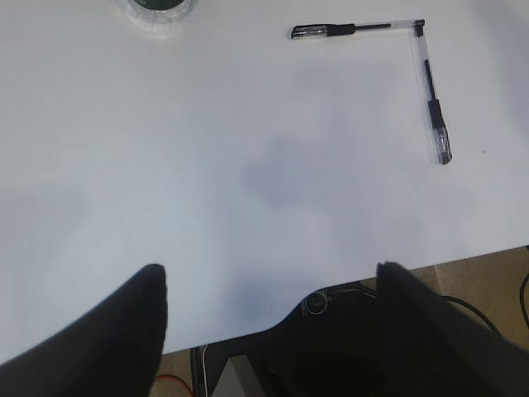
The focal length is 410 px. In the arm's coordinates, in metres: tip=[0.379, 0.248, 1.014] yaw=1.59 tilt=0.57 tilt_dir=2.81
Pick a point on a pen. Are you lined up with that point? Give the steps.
Pen: pixel (320, 29)
Where the gripper would land: (208, 266)
Gap right in the picture ≈ 0.104 m
Gap up in the picture ≈ 0.234 m
Picture right, in the arm's axes = (cos(yaw), sin(yaw)) = (cos(1.59), sin(1.59)) = (-0.019, 1.000)
Picture up, in the arm's axes = (-sin(yaw), cos(yaw)) = (-1.000, -0.019)
Move = gap right * picture right + gap up * picture up = 0.104 * (-0.019, 1.000) + 0.234 * (-1.000, -0.019) = (-0.236, 0.100) m
New position = tip + move = (0.379, 0.248) + (-0.236, 0.100) = (0.143, 0.348) m
Distance to move = sqrt((-0.236)^2 + 0.100^2) = 0.256 m
Lined up (within 0.02 m)? 0.256 >= 0.02, so no
